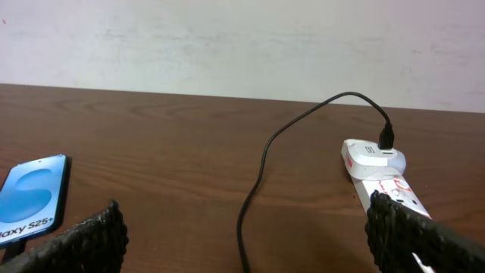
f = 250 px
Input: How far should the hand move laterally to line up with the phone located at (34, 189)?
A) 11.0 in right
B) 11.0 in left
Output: B) 11.0 in left
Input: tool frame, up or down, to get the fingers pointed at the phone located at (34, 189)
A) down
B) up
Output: A) down
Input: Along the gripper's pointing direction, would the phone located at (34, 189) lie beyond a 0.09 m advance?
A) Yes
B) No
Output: A) Yes
